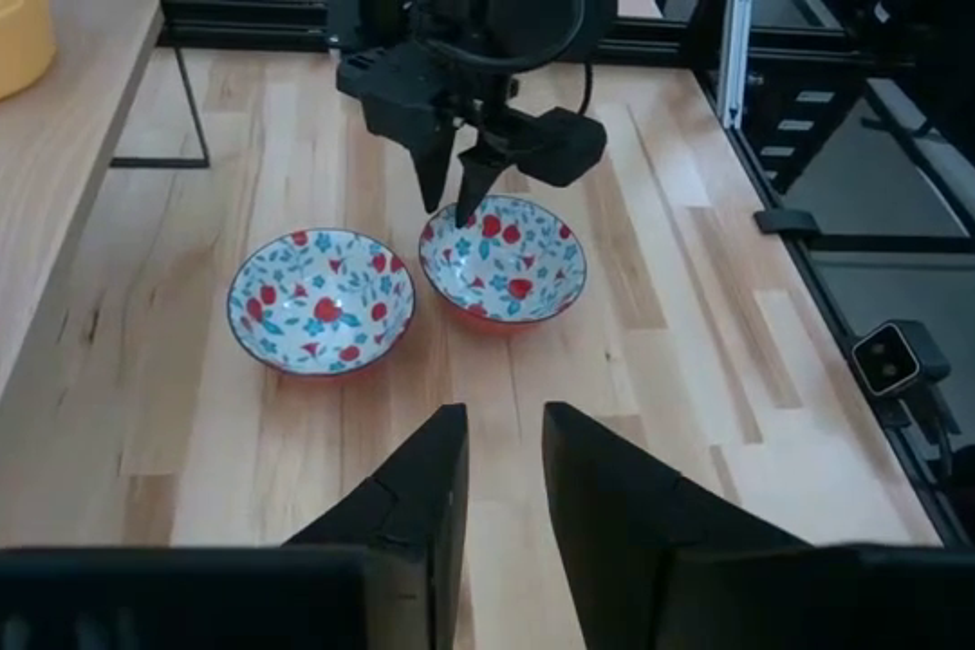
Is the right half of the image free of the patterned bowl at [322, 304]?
yes
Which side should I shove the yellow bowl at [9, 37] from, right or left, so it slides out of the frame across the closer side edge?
right
